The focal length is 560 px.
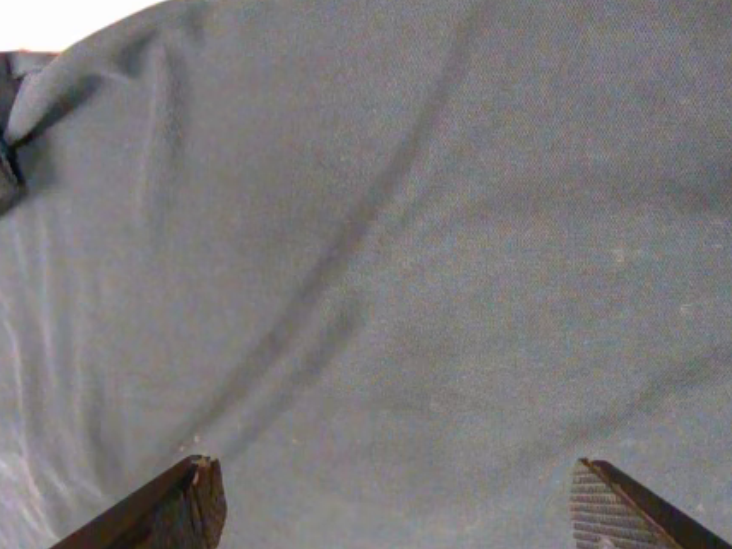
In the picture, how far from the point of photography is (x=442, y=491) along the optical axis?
0.23 meters

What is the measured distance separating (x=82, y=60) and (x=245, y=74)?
0.279ft

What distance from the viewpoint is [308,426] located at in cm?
25.1

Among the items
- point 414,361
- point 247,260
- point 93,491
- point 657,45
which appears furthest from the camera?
point 93,491

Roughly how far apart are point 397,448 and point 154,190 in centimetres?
15.5

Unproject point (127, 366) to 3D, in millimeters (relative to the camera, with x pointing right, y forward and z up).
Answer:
(-122, 291, -48)

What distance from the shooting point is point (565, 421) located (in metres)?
0.20

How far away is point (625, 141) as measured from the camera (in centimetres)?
16.8

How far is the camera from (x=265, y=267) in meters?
0.24

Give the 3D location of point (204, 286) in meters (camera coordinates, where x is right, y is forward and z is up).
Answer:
(-0.072, 0.254, -0.005)

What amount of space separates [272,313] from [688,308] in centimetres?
16.0

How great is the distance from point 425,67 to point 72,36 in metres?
0.16

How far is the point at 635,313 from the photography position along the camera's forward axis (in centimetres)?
18.0

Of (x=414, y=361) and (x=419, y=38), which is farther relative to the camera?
(x=414, y=361)

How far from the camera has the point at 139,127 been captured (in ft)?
0.81

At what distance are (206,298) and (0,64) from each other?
0.15m

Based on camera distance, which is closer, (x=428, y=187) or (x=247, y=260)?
(x=428, y=187)

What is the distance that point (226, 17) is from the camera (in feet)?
0.70

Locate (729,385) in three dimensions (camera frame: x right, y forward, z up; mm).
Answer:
(119, 174, -36)

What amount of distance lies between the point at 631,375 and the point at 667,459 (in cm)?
3.4

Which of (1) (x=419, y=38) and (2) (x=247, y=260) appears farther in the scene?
(2) (x=247, y=260)

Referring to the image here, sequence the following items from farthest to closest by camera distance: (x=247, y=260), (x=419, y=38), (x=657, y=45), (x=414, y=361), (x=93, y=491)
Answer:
1. (x=93, y=491)
2. (x=247, y=260)
3. (x=414, y=361)
4. (x=419, y=38)
5. (x=657, y=45)

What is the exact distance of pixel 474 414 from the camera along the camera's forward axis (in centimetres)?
21.5
